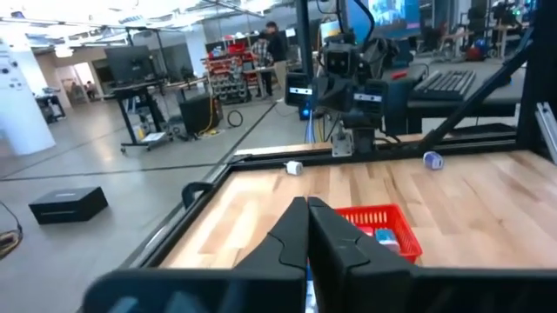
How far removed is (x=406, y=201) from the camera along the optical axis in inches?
20.72

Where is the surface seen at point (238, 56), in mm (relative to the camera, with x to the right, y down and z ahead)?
(-742, -1818, 4952)

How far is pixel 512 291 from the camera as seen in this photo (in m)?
0.04

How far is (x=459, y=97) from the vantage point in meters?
0.85

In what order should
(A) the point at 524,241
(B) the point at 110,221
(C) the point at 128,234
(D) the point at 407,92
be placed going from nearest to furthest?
1. (A) the point at 524,241
2. (D) the point at 407,92
3. (C) the point at 128,234
4. (B) the point at 110,221

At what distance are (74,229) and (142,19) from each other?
12.287 feet

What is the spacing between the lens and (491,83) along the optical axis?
61.4cm

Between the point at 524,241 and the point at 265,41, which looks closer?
the point at 524,241

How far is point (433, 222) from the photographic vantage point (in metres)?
0.46

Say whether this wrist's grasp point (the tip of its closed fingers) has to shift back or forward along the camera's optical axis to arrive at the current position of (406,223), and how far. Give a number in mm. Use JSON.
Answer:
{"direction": "forward", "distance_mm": 267}

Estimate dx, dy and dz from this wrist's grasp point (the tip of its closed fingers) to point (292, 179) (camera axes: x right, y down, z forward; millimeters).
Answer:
(18, 30, 574)

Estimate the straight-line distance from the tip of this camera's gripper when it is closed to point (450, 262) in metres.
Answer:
0.37

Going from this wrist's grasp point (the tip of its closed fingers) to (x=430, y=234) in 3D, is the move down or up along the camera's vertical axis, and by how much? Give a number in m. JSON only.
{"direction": "down", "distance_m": 0.097}

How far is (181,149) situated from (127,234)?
6.053ft

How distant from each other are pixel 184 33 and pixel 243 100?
4.899ft

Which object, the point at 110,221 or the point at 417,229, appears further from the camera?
the point at 110,221

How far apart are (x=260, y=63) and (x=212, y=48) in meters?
0.87

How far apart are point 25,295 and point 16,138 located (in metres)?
3.57

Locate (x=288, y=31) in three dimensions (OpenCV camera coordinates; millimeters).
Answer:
(130, -2236, 4922)

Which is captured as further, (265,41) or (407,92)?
(265,41)

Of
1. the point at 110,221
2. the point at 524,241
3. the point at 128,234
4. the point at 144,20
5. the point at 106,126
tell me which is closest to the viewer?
the point at 524,241

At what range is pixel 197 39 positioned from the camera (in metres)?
4.85

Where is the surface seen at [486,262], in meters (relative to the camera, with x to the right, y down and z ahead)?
(0.270, 0.135, 0.366)

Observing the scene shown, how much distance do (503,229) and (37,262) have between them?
2618 mm

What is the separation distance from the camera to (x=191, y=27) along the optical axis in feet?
15.67

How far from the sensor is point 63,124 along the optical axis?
5135 millimetres

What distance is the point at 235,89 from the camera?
5124mm
